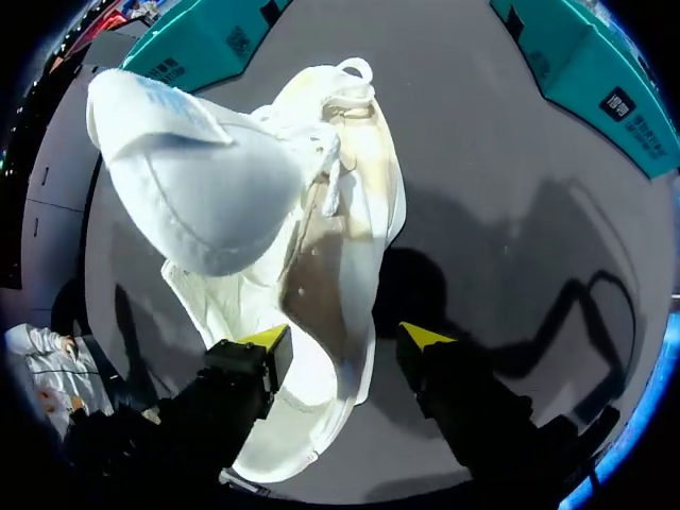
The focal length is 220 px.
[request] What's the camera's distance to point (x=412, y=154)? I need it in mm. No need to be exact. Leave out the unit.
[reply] 173
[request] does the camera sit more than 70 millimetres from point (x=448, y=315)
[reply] Yes.
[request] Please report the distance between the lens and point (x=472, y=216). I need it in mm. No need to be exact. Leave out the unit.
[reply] 161
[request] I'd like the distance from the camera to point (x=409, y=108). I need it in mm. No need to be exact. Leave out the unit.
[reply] 177
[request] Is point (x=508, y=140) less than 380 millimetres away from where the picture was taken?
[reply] Yes.
